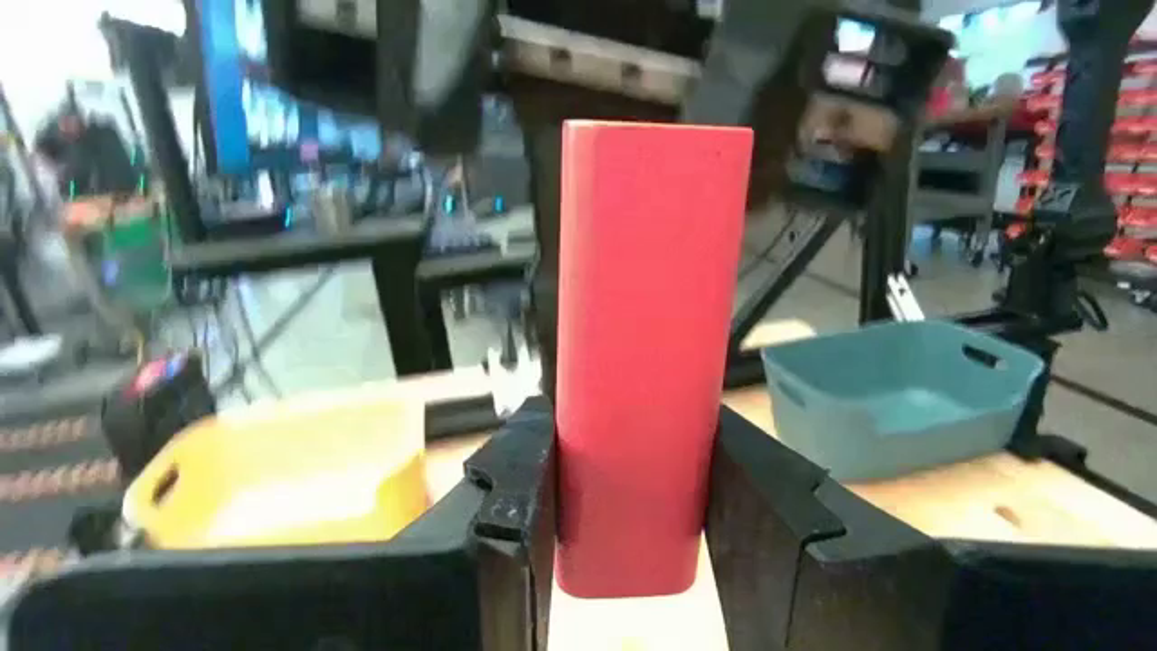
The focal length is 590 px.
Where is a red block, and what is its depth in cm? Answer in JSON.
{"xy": [653, 174], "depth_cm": 7.5}
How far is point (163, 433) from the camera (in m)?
2.112
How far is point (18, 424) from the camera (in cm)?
284.0
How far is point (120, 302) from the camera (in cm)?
398.4
